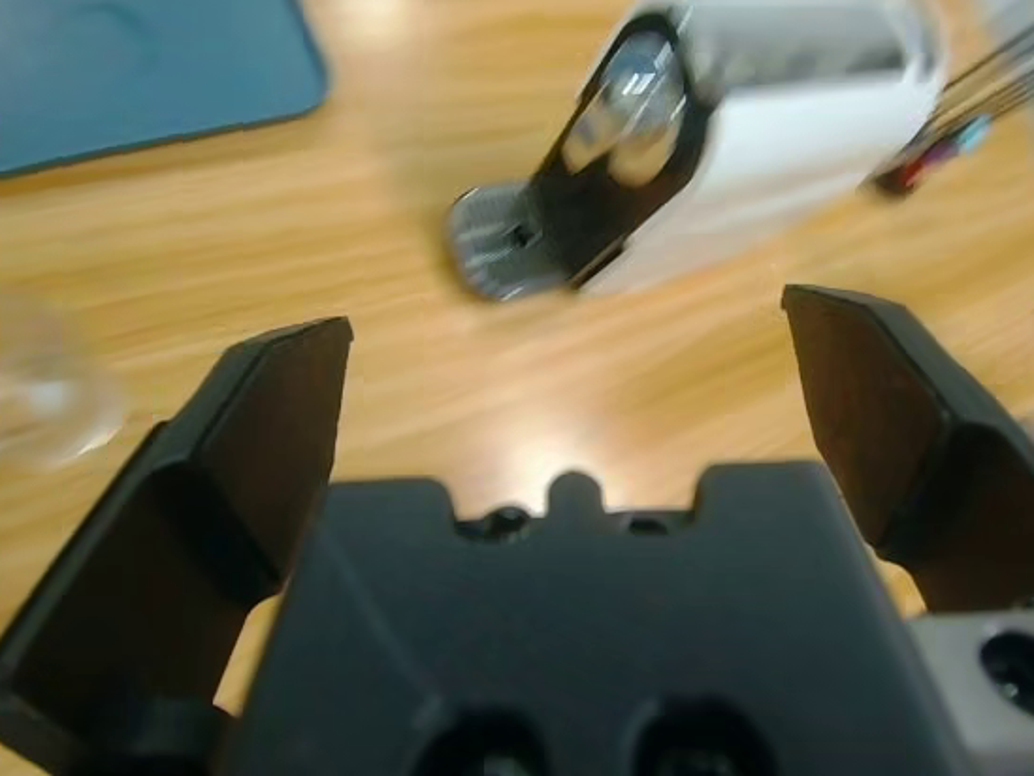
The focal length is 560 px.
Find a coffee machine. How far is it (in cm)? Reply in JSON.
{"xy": [771, 127], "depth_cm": 27.4}
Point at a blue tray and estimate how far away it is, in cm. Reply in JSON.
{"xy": [121, 31], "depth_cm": 35.7}
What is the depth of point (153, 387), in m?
0.326
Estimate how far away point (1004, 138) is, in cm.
78.7
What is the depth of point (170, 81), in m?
0.362
